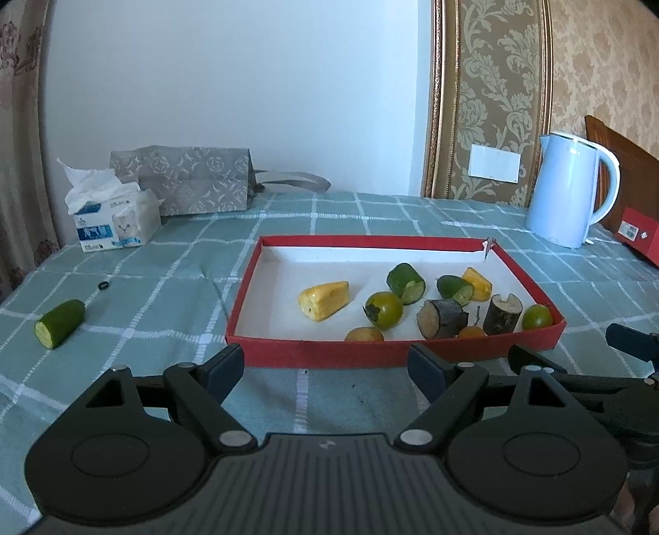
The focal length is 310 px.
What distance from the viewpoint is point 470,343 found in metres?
0.222

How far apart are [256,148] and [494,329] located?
0.729 metres

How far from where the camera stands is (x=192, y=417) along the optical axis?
0.068 metres

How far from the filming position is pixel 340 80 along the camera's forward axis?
0.690 meters

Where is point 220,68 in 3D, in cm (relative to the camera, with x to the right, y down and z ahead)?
(-28.1, -54.6, 65.0)

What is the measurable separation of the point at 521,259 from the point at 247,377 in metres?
0.437

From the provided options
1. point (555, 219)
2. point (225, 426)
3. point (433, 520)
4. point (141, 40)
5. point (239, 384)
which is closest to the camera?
point (433, 520)

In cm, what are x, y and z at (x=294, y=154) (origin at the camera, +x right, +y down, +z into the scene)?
(-8.6, -32.3, 78.3)

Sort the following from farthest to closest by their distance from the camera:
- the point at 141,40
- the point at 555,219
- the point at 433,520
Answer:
1. the point at 141,40
2. the point at 555,219
3. the point at 433,520

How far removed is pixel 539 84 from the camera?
601mm

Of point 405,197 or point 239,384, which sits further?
point 405,197

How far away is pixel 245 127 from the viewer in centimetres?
73.8

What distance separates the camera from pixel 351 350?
0.726 ft

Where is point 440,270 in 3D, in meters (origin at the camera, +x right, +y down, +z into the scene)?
(0.145, -0.005, 0.374)

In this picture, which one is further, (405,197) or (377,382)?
(405,197)

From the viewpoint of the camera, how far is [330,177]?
0.819 metres

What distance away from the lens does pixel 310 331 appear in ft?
0.897

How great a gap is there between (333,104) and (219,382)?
2.582ft

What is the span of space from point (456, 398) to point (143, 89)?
97.7 centimetres

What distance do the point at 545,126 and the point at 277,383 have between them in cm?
95.8

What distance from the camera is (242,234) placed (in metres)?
0.455

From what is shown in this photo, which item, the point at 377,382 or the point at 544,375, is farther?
the point at 377,382

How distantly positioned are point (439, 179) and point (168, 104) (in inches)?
30.28
